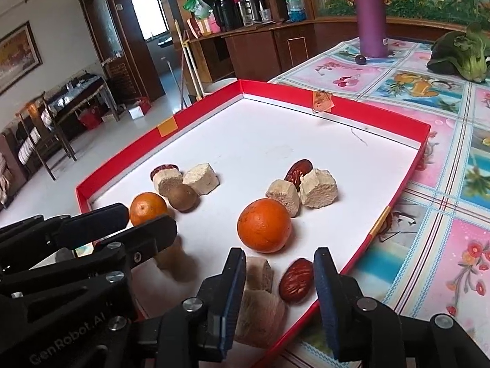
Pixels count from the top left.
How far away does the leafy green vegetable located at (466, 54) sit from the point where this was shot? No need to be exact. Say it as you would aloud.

Thirty centimetres

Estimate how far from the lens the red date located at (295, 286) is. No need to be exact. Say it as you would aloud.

Thirteen centimetres

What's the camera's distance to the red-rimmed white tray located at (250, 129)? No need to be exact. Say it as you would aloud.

Twenty-nine centimetres

